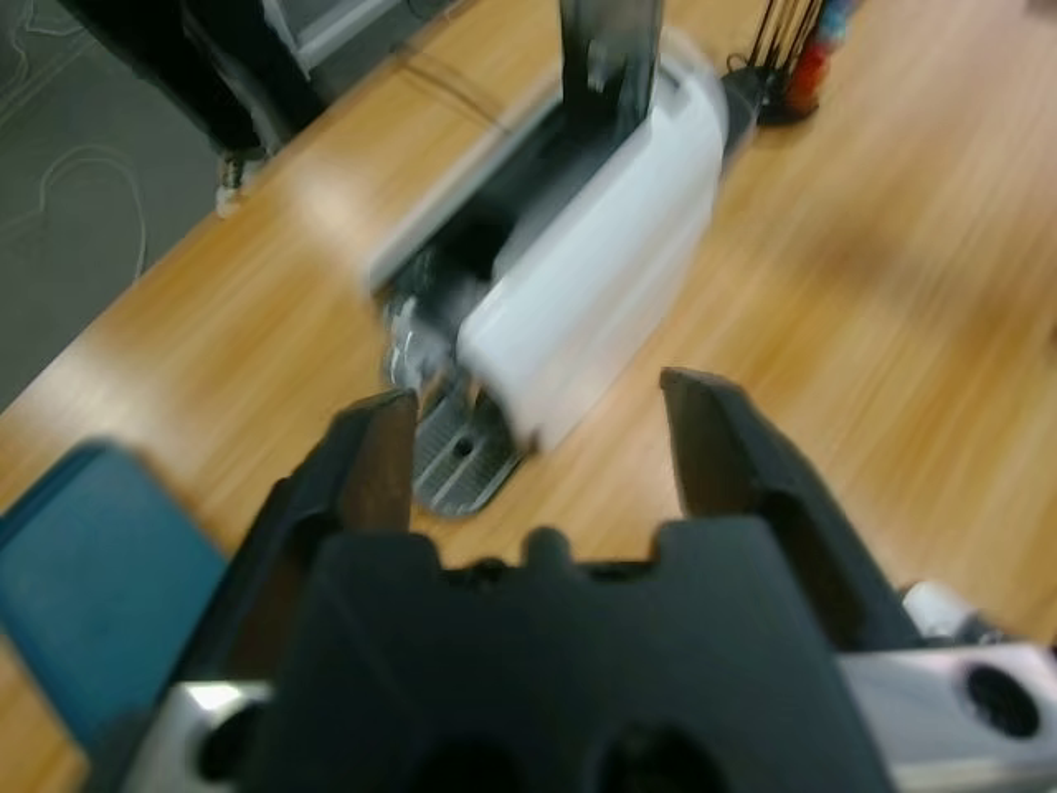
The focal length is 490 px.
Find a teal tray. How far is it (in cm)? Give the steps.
Location: (91, 570)
Opposite edges: (21, 657), (185, 511)
Span in the image = sqrt((185 - 21)^2 + (657 - 511)^2) = 220 px
True span ≈ 16.6 cm
Distance = focal length * true span / span in the image = 490 * 16.6 / 220 = 37.0 cm
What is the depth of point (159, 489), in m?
0.405
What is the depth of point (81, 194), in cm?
146.0
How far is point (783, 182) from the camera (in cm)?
47.2
